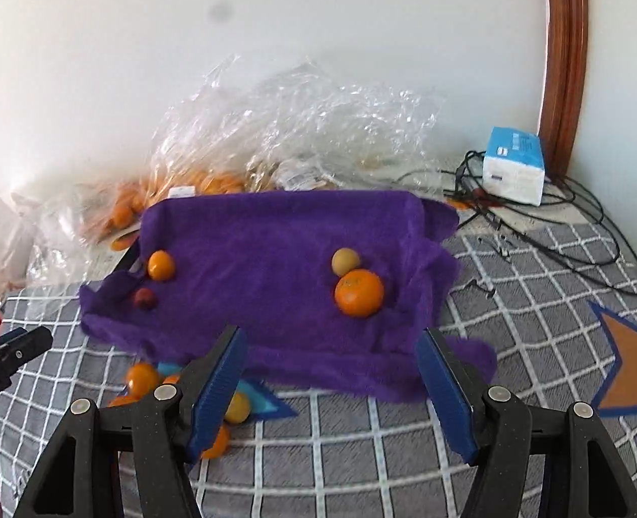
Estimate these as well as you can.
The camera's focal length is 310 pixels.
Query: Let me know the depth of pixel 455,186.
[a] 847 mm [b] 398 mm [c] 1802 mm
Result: b
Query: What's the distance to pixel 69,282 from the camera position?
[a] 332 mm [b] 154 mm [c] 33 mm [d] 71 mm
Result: a
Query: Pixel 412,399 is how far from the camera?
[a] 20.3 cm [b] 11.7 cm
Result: a
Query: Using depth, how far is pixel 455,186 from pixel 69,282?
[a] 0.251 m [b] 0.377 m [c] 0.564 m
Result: c
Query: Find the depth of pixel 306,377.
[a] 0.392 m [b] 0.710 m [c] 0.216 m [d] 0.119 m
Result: c
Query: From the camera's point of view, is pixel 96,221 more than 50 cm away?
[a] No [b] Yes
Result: a
